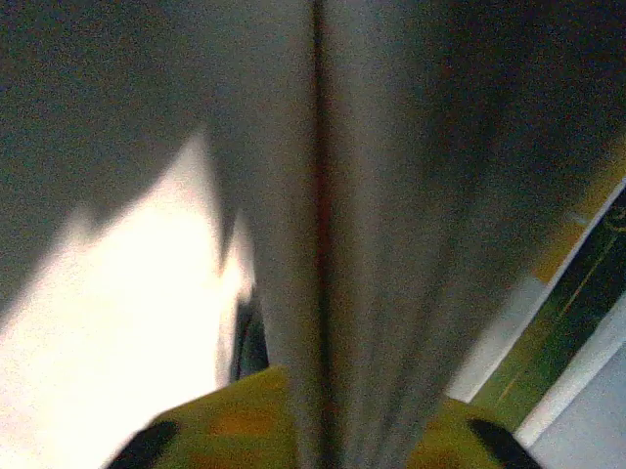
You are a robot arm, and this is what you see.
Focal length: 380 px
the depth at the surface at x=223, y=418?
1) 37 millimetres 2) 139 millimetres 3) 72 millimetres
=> 3
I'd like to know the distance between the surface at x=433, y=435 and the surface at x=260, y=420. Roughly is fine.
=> 30 millimetres.
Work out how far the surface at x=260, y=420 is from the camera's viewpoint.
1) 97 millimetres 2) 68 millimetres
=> 2
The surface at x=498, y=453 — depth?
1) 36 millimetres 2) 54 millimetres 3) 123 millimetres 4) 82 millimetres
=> 2
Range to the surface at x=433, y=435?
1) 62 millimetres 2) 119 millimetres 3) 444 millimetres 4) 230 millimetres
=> 1
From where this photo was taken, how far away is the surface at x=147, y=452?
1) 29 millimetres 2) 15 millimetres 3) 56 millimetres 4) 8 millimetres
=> 3
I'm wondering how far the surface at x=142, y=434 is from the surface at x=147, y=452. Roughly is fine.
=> 8 millimetres.
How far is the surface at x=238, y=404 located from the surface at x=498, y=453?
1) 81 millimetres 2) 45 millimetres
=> 2
